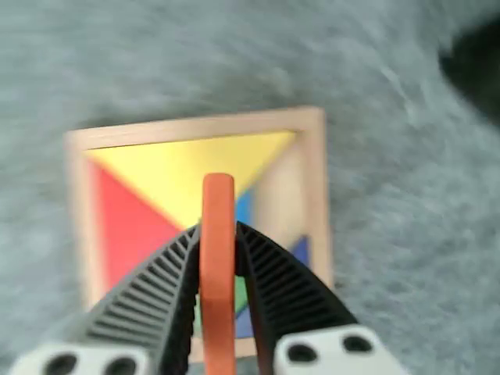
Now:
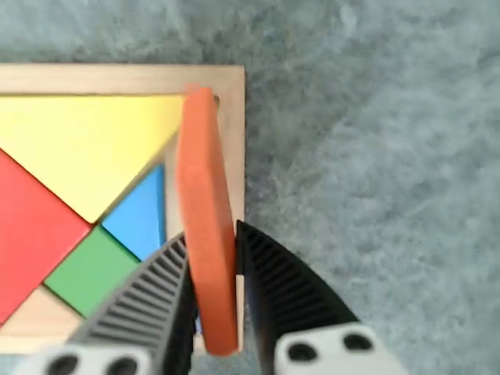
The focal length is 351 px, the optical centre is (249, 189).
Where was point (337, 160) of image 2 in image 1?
[381, 212]
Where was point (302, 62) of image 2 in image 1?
[364, 133]
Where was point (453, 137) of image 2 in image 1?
[475, 207]
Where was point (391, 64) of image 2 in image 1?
[432, 144]
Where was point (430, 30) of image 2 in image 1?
[464, 124]
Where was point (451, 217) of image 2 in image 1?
[467, 273]
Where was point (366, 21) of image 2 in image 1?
[417, 110]
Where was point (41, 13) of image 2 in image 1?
[176, 67]
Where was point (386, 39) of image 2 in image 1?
[430, 126]
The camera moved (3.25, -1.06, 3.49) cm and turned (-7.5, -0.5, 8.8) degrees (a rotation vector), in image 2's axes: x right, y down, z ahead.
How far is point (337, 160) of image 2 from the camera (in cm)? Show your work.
Match in image 1: (381, 212)
Lens distortion: small
Corrected for the turn = (381, 212) rotated by (7.5, 0.5, -8.8) degrees = (383, 145)
Disparity in x = 383 - 337 = 46 px
Pixels from centre = 383 - 249 = 134 px
Depth = (focal length * move right - pixels from centre * move ahead) / disparity = (351 * 3.25 - 134 * 3.49) / 46 = (1140.75 - 467.66) / 46 = 673.09 / 46 = 14.6 cm
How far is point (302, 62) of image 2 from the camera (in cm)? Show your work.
Match in image 1: (364, 133)
Lens distortion: small
Corrected for the turn = (364, 133) rotated by (7.5, 0.5, -8.8) degrees = (357, 66)
Disparity in x = 357 - 302 = 55 px
Pixels from centre = 357 - 249 = 108 px
Depth = (focal length * move right - pixels from centre * move ahead) / disparity = (351 * 3.25 - 108 * 3.49) / 55 = (1140.75 - 376.92) / 55 = 763.83 / 55 = 13.9 cm
